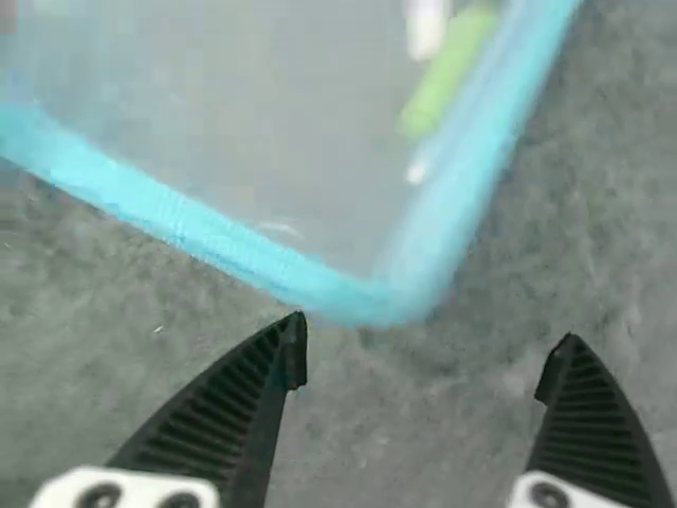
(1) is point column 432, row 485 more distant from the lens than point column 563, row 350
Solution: yes
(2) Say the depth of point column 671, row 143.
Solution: 7.9 inches
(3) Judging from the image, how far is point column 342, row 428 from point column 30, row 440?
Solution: 5.1 inches
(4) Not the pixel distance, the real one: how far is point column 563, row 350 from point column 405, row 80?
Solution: 4.6 inches
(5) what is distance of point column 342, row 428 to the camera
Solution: 8.3 inches
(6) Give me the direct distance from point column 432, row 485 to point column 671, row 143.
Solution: 7.1 inches
